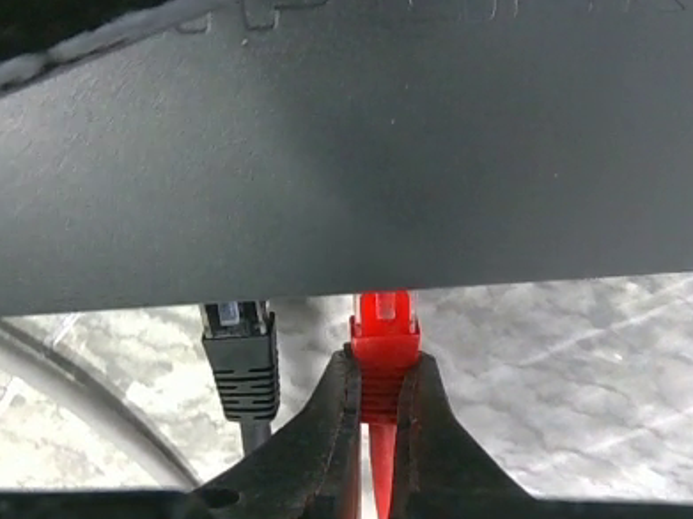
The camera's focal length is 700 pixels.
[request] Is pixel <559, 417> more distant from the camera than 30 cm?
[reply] Nope
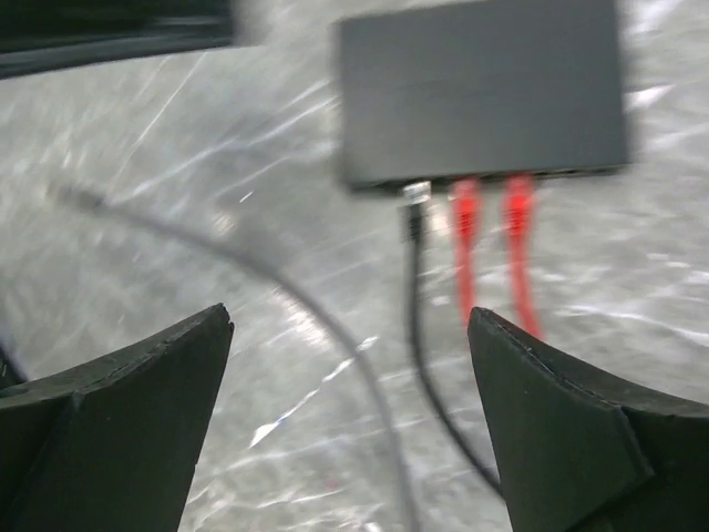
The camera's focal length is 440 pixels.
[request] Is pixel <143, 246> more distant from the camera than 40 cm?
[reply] Nope
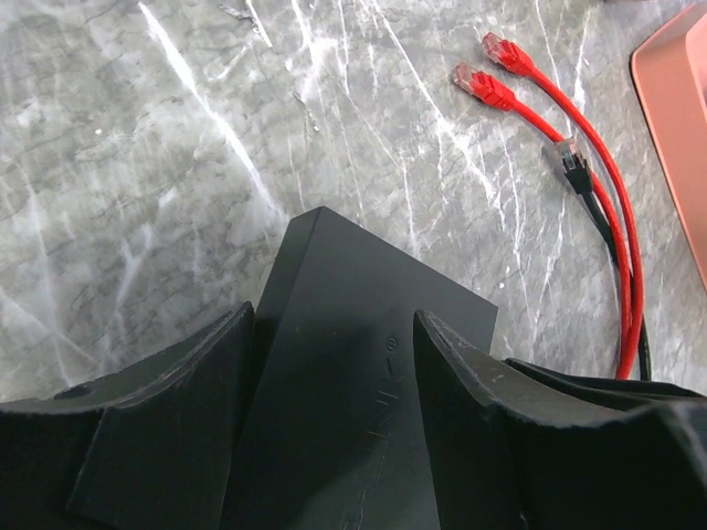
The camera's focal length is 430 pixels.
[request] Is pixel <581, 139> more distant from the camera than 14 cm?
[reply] Yep
